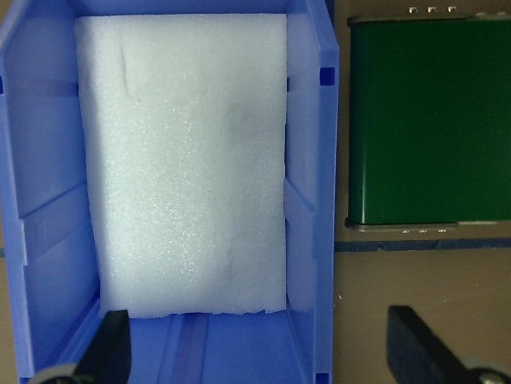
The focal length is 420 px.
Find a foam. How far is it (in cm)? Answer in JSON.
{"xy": [184, 91], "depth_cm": 35.0}
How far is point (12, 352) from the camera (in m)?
0.41
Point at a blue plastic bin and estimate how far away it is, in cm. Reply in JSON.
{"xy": [283, 347], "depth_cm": 33.3}
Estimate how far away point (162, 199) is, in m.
0.36
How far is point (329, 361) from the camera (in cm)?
26.8
